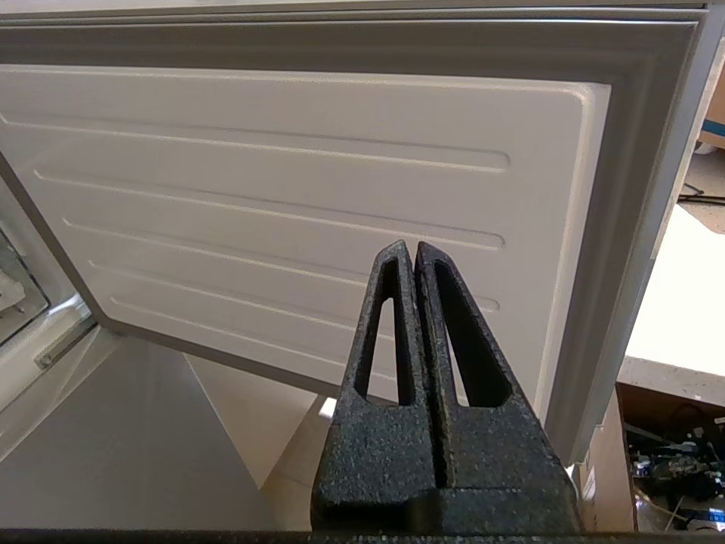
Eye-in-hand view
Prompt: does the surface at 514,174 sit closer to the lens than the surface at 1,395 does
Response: Yes

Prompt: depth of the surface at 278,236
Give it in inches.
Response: 14.2 in

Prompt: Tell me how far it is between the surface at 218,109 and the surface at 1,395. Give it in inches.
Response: 15.3 in

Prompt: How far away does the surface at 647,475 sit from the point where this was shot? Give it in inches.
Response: 46.5 in

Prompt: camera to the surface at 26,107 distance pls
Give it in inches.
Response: 14.5 in

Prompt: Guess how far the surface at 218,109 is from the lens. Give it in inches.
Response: 12.0 in

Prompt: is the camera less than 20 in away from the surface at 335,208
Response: Yes

